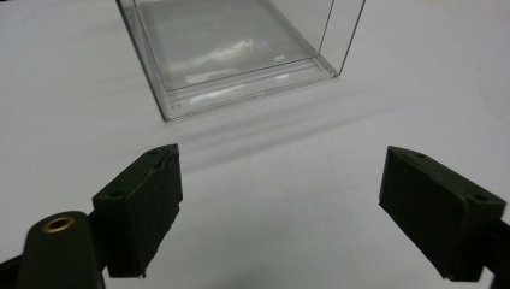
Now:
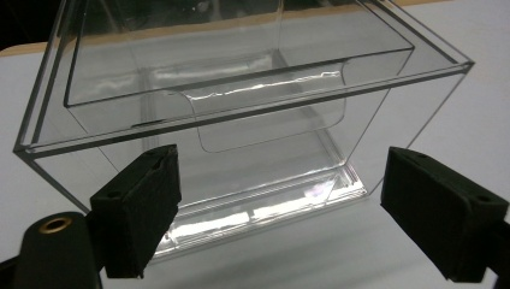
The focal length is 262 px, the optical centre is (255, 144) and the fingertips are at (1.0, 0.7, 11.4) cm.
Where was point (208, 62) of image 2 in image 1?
out of view
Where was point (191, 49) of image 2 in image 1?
out of view
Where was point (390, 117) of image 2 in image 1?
out of view
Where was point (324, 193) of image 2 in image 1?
[302, 76]
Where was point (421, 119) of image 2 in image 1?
out of view
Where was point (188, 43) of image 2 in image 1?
out of view
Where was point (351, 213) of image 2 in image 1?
[325, 89]
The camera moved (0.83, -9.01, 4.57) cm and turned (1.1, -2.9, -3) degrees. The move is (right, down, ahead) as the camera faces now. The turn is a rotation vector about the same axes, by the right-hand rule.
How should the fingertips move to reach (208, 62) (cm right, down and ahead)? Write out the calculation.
In image 1: out of view, so can't triangulate
Depth by eye ≈ 27.0 cm
Right of the camera ≈ -4.8 cm
Down from the camera ≈ -8.6 cm
Offset = (right, down, depth) - fingertips = (-4.8, -8.6, 27.0) - (1.0, 0.7, 11.4) = (-5.8, -9.3, 15.6) cm
Would closing now pinch that exact spot? no
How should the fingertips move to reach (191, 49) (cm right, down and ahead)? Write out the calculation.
In image 1: out of view, so can't triangulate
Depth by eye ≈ 26.3 cm
Right of the camera = (x - centre x) * depth / focal length = (191 - 255) * 26.3 / 262 = -6.4 cm
Down from the camera = (y - centre y) * depth / focal length = (49 - 144) * 26.3 / 262 = -9.5 cm
Offset = (right, down, depth) - fingertips = (-6.4, -9.5, 26.3) - (1.0, 0.7, 11.4) = (-7.4, -10.2, 14.9) cm
Would closing now pinch that exact spot? no
